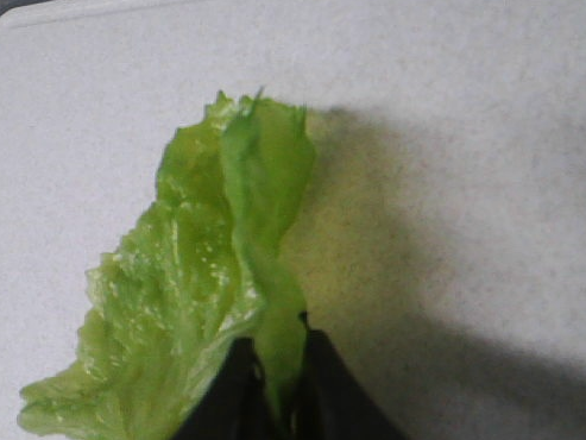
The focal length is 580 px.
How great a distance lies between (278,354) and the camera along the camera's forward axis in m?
0.105

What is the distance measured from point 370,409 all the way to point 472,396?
0.138ft

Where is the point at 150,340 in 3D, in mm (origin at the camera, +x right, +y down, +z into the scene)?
(-33, 28, 135)

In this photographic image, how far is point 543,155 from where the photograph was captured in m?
0.123

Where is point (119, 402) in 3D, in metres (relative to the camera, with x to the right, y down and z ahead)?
(-0.039, 0.041, 0.131)

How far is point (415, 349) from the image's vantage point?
12.6 centimetres

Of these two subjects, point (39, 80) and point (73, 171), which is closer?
point (73, 171)

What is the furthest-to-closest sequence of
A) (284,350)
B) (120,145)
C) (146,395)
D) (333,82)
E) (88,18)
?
(88,18) → (120,145) → (333,82) → (146,395) → (284,350)

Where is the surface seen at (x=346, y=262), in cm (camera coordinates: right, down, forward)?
(1.3, 1.0, 14.1)

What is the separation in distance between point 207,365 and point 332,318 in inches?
1.31

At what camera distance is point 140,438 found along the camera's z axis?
0.416ft

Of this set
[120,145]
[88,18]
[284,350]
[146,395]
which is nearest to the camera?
[284,350]

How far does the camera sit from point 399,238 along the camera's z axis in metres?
0.135

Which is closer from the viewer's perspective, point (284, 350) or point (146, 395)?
point (284, 350)

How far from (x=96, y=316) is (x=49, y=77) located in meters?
0.130

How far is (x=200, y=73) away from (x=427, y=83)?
0.257ft

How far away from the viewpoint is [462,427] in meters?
0.118

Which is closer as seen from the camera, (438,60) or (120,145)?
(438,60)

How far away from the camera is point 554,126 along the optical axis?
123 millimetres

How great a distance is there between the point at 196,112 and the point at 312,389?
4.31 inches

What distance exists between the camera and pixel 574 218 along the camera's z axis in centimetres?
11.7

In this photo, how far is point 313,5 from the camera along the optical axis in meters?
0.167

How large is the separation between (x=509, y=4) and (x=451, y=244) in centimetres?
5.6
